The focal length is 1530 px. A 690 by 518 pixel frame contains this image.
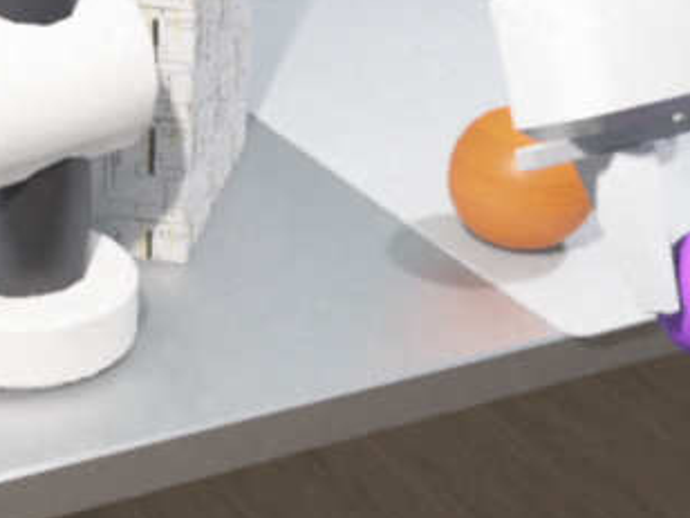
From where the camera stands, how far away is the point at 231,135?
86.0cm

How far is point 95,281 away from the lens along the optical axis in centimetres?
67.0

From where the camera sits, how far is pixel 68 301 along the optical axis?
652 millimetres

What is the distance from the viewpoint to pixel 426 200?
0.855 meters

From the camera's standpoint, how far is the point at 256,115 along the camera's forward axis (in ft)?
3.113

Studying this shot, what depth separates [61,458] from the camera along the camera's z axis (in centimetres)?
60.8

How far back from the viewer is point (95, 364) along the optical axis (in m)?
0.659

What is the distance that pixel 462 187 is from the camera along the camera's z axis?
0.784 meters

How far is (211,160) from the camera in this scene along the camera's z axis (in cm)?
80.6
